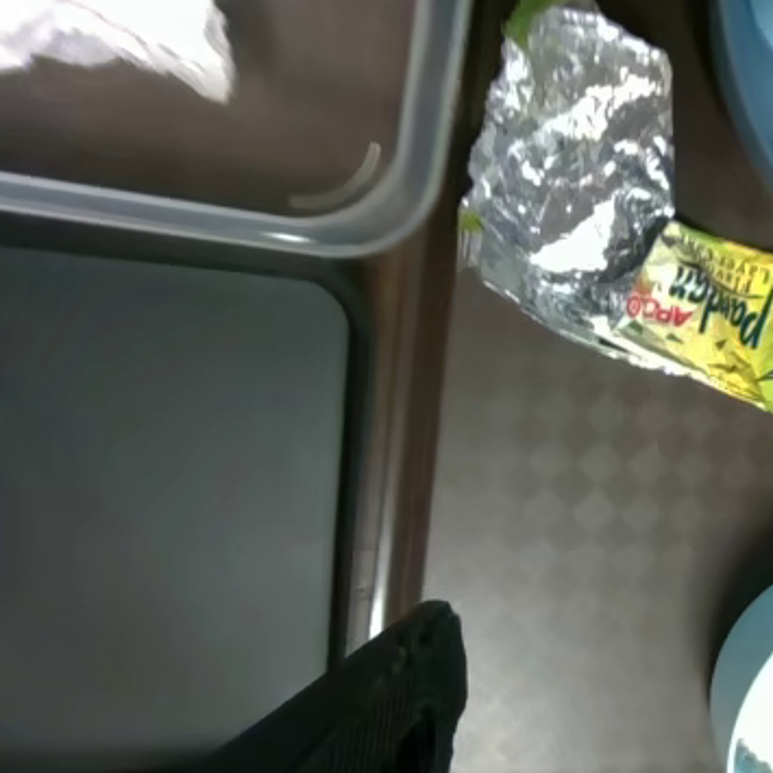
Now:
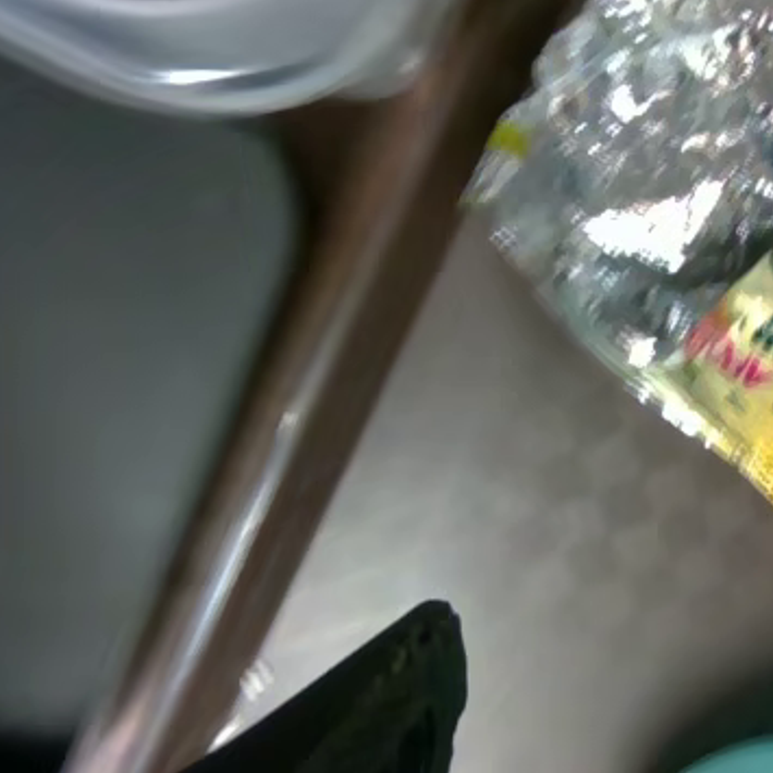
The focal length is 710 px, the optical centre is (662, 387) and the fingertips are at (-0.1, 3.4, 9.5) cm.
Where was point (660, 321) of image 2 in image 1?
[606, 303]
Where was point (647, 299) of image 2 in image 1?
[592, 292]
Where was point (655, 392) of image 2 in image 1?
[620, 349]
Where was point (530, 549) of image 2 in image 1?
[574, 494]
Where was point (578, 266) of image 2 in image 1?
[540, 287]
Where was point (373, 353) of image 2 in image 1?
[428, 392]
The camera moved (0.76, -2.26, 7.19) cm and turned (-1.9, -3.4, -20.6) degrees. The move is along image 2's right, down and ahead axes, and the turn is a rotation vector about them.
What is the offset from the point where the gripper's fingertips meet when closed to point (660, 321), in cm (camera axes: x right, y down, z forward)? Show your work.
Match in image 1: (606, 303)
Lens distortion: small
Corrected for the turn = (606, 303) rotated by (1.9, 3.4, 20.6) degrees = (685, 273)
Disparity in y = 273 − 321 = -48 px
Pixels from centre = 273 − 387 = -114 px
Depth = (focal length × move down − pixels from centre × move ahead) / disparity = (710 × (-2.26) − (-114) × 7.19) / (-48) = (-1604.6 − (-819.66)) / (-48) = -784.94 / (-48) = 16.4 cm
Right of the camera = (x − centre x) × depth / focal length = (660 − 662) × 16.4 / 710 = 0.0 cm
Down from the camera = (y − centre y) × depth / focal length = (321 − 387) × 16.4 / 710 = -1.5 cm
From the fingertips = (right, down, depth) − fingertips = (0.0, -1.5, 16.4) − (-0.1, 3.4, 9.5) = (0.1, -4.9, 6.9) cm
If I closed now, would that point be between the fingertips? no
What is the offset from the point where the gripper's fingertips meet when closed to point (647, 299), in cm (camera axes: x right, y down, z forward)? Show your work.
Match in image 1: (592, 292)
Lens distortion: small
Corrected for the turn = (592, 292) rotated by (1.9, 3.4, 20.6) degrees = (675, 258)
Disparity in y = 258 − 299 = -41 px
Pixels from centre = 258 − 387 = -129 px
Depth = (focal length × move down − pixels from centre × move ahead) / disparity = (710 × (-2.26) − (-129) × 7.19) / (-41) = (-1604.6 − (-927.51)) / (-41) = -677.09 / (-41) = 16.5 cm
Right of the camera = (x − centre x) × depth / focal length = (647 − 662) × 16.5 / 710 = -0.3 cm
Down from the camera = (y − centre y) × depth / focal length = (299 − 387) × 16.5 / 710 = -2.0 cm
From the fingertips = (right, down, depth) − fingertips = (-0.3, -2.0, 16.5) − (-0.1, 3.4, 9.5) = (-0.2, -5.4, 7.0) cm
If I closed now, would that point be between the fingertips? no
